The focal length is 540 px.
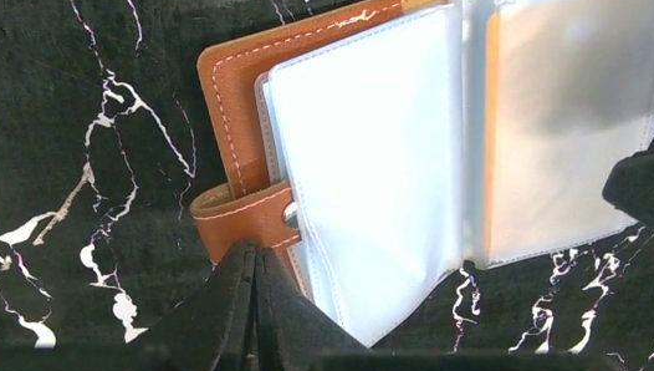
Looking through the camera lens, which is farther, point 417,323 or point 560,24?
point 417,323

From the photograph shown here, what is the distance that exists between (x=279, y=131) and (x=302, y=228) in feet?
0.100

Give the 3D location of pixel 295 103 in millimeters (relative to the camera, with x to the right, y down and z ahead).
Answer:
(-9, -22, 148)

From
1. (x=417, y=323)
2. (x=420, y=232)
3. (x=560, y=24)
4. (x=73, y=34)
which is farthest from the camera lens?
(x=417, y=323)

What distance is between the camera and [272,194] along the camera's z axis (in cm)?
15.2

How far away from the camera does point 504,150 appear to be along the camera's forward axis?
17.5 centimetres

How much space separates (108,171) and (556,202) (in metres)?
0.148

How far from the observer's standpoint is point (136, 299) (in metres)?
0.189

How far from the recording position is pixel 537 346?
9.83 inches

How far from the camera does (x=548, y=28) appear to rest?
0.524 feet

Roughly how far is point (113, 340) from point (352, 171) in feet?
0.375

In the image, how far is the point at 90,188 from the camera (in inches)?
6.42

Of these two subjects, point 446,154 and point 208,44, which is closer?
point 208,44

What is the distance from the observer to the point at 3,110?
145 mm

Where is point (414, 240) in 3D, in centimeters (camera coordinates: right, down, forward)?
(2.8, 1.8, 18.0)

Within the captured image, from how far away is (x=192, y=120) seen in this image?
0.525 ft

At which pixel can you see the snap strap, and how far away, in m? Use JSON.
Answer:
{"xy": [241, 216], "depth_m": 0.148}

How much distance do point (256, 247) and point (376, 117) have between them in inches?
1.99
